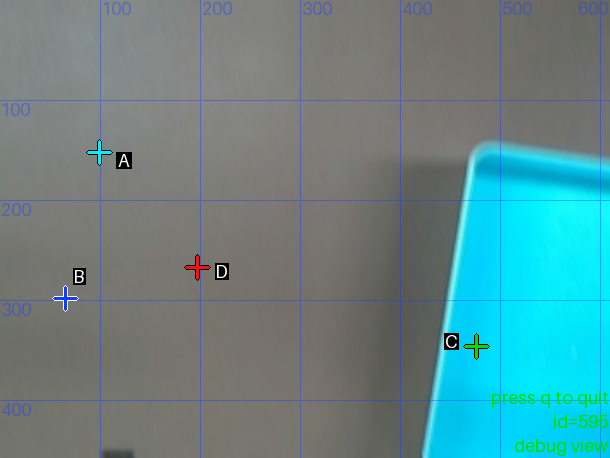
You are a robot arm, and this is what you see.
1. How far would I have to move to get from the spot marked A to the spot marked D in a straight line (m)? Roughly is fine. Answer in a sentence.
A straight line from the spot marked A to the spot marked D would be 0.13 m long.
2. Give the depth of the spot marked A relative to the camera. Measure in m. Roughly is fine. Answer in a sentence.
From the viewpoint of this photo, the spot marked A is 0.58 m away.
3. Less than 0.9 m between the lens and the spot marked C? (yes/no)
Yes.
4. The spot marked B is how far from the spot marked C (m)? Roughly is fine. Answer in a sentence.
The 3D distance between the spot marked C and the spot marked B comes to 0.35 m.
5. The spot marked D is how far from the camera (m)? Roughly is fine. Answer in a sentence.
Looking through the camera, the spot marked D is about 0.57 m away.
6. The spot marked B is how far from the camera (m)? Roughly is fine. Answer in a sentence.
The camera sees the spot marked B at a depth of 0.59 m.
